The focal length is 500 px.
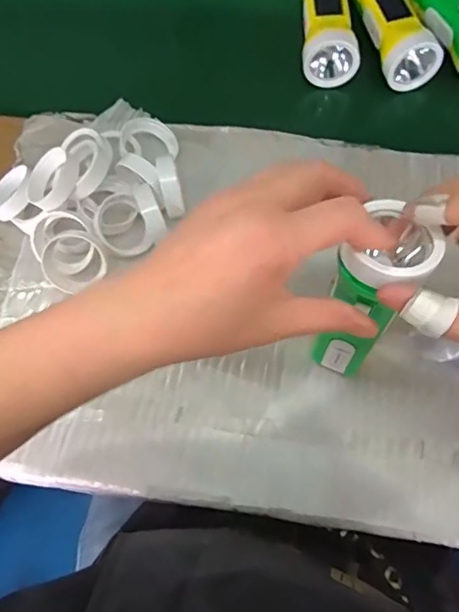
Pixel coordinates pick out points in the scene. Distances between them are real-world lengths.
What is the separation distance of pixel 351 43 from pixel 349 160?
4.36 inches

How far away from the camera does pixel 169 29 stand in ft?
3.161

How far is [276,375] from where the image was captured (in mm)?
410

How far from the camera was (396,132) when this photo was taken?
0.552m

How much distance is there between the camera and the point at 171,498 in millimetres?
380

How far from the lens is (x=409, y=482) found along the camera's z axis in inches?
14.61

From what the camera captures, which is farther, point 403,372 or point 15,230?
point 15,230

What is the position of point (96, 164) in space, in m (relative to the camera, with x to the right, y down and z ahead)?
(-0.111, -0.118, 0.424)

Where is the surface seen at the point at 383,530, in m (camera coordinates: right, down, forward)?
(0.116, 0.168, 0.363)

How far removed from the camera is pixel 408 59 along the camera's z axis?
1.620 ft

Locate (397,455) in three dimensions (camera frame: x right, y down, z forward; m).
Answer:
(0.130, 0.116, 0.379)

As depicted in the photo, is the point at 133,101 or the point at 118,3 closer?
the point at 118,3

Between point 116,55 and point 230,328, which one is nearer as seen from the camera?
point 230,328

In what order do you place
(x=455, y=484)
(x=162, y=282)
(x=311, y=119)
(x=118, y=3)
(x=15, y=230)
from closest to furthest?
1. (x=162, y=282)
2. (x=455, y=484)
3. (x=15, y=230)
4. (x=311, y=119)
5. (x=118, y=3)

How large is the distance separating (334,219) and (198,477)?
9.54 inches

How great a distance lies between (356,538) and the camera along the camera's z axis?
0.425 meters

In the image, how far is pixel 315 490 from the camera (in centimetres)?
37.5

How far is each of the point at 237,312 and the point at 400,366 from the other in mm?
226

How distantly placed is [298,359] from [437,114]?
1.048ft

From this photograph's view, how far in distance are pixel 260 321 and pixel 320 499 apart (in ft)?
0.649

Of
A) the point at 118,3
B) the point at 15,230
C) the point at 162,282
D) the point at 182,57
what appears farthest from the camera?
the point at 182,57

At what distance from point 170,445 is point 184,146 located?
276mm

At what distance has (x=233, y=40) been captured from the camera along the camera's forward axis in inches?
39.13
